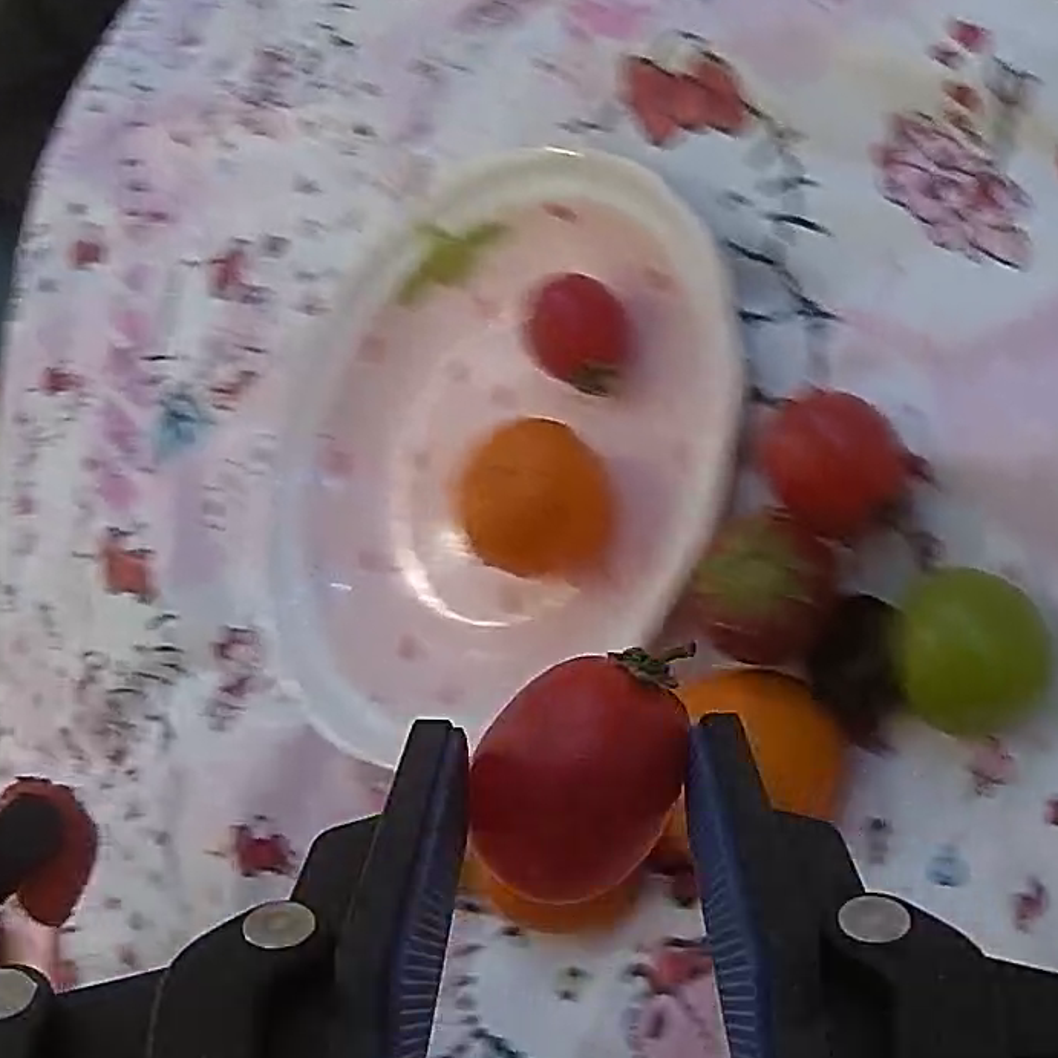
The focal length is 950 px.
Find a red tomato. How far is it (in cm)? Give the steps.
Position in the image: (581, 777)
Edge pixels: (487, 729), (661, 827)
Span in the image = √((661 − 487)² + (827 − 729)²) = 200 px
Physical span ≈ 2.7 cm
Depth = focal length × physical span / span in the image = 950 × 2.7 / 200 = 12.8 cm
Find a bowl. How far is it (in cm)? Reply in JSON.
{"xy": [371, 394], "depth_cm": 34.8}
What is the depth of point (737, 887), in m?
0.083
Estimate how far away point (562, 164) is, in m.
0.287
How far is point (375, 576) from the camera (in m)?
0.328
